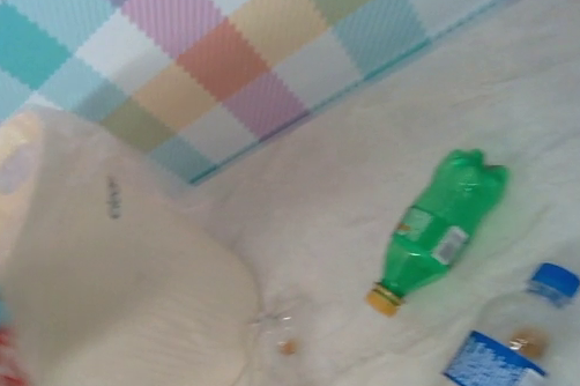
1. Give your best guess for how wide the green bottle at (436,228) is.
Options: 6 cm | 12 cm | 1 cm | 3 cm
6 cm
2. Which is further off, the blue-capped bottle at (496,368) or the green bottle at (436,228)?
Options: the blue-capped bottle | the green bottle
the green bottle
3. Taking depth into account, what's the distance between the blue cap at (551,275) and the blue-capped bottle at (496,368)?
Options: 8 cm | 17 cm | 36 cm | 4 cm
8 cm
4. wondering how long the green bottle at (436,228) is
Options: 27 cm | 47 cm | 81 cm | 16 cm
16 cm
